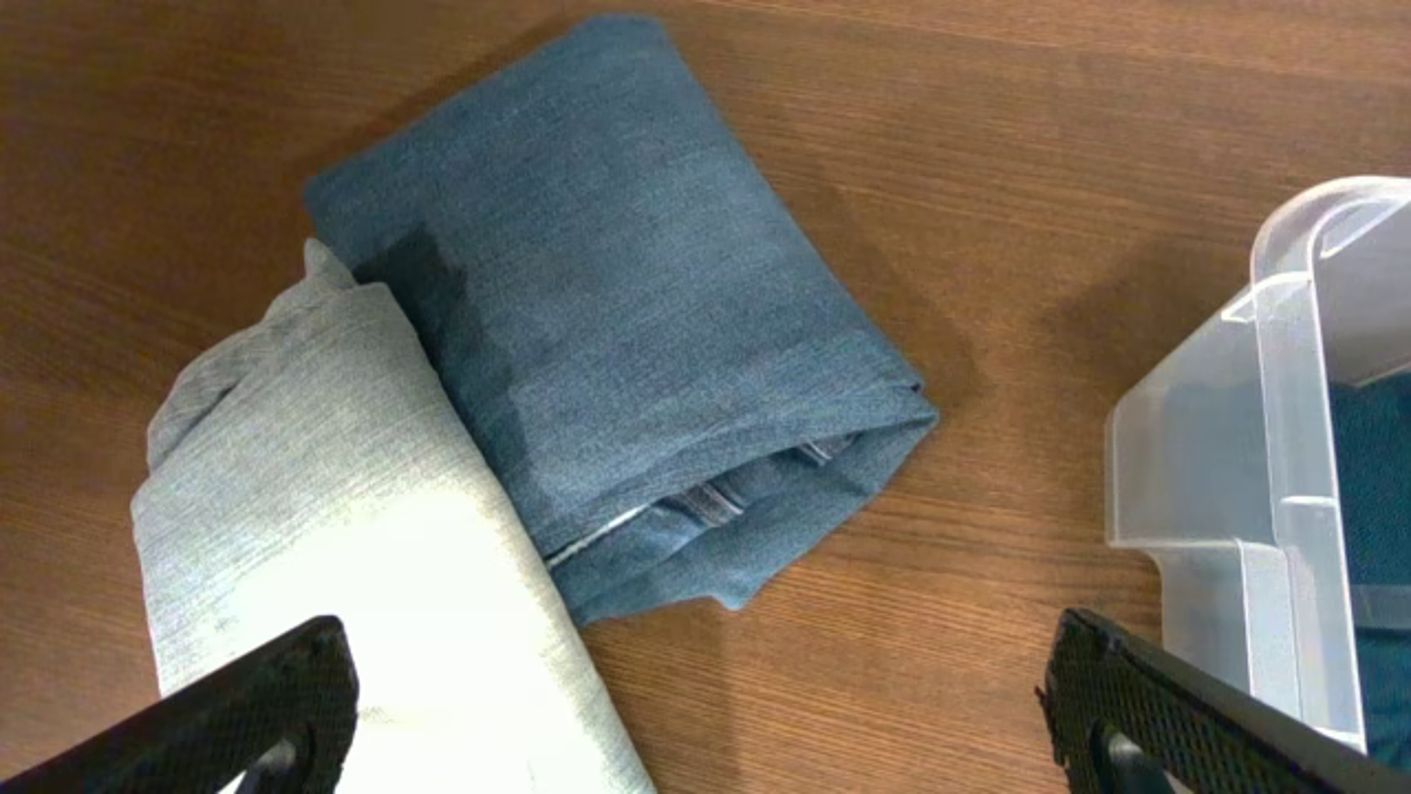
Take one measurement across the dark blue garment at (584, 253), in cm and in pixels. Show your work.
True size ~ 24.4 cm
Edge pixels: (475, 88), (788, 560)
Apparent size = sqrt((788 - 475)**2 + (560 - 88)**2) = 566 px
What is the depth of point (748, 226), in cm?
29.3
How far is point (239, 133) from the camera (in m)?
0.39
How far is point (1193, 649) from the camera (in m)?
0.25
